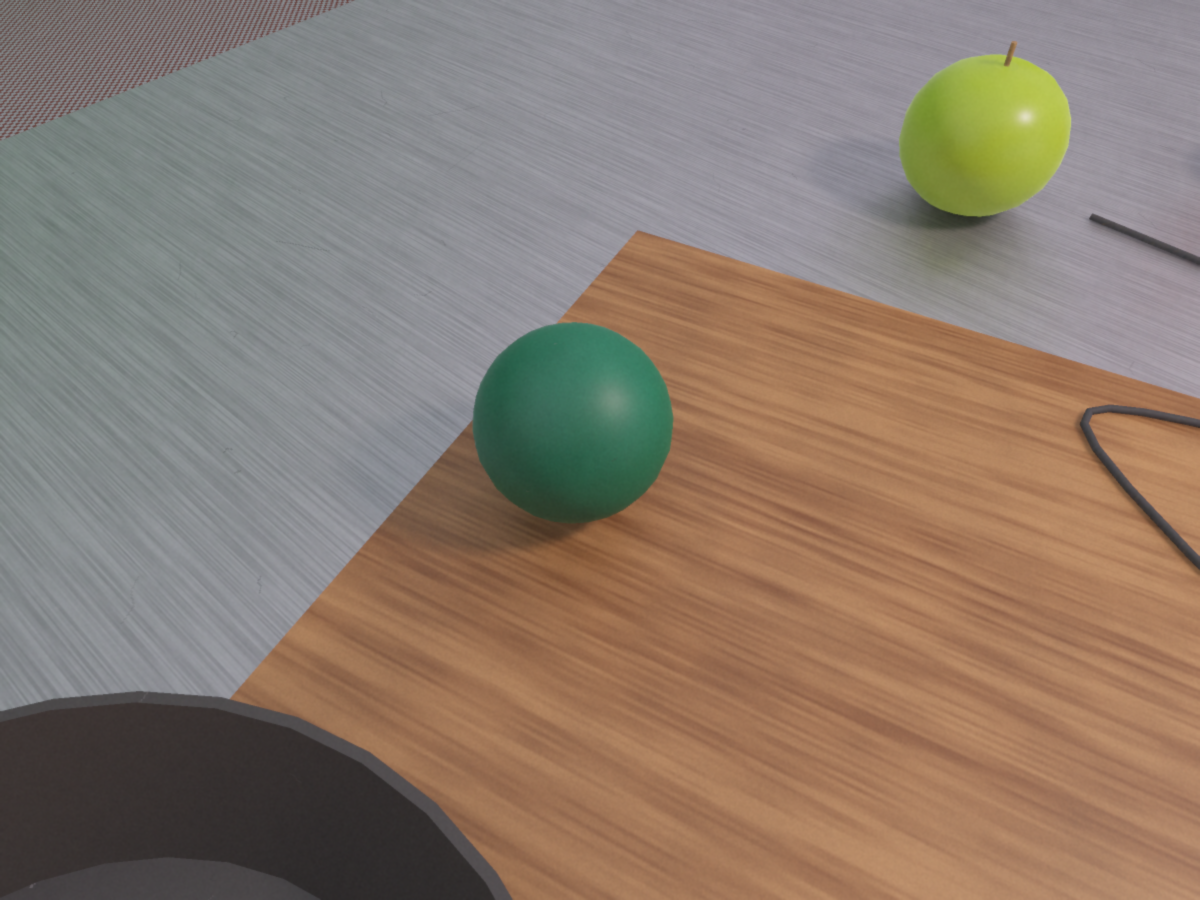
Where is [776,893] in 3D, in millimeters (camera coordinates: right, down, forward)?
(46, 115, 224)

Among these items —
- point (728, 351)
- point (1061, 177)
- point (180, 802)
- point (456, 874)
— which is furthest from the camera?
point (1061, 177)

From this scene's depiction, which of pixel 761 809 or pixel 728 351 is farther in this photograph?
pixel 728 351

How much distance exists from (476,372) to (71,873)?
211 mm

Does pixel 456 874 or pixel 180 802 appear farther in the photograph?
pixel 180 802

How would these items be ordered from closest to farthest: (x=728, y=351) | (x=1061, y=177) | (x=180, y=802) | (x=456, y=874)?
(x=456, y=874) → (x=180, y=802) → (x=728, y=351) → (x=1061, y=177)

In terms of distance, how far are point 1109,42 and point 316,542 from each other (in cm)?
57.0

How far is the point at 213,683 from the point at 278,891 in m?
0.070

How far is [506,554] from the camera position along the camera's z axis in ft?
0.967

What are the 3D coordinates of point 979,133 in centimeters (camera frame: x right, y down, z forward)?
(16.5, -13.8, 37.6)

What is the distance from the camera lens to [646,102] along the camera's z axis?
0.504 m

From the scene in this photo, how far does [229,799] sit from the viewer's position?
22.0 centimetres

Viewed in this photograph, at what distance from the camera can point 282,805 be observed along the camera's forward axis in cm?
21.6

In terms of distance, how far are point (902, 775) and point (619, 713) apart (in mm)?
82

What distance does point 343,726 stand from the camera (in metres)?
0.255

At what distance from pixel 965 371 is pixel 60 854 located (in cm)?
34.3

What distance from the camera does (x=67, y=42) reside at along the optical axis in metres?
2.179

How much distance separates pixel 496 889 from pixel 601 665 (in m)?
0.090

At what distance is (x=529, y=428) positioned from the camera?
25.8 cm

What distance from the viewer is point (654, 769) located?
0.245 metres

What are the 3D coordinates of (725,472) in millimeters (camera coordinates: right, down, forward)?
(46, 8, 318)

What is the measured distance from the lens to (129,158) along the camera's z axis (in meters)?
0.469

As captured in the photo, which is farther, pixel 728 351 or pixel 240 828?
pixel 728 351
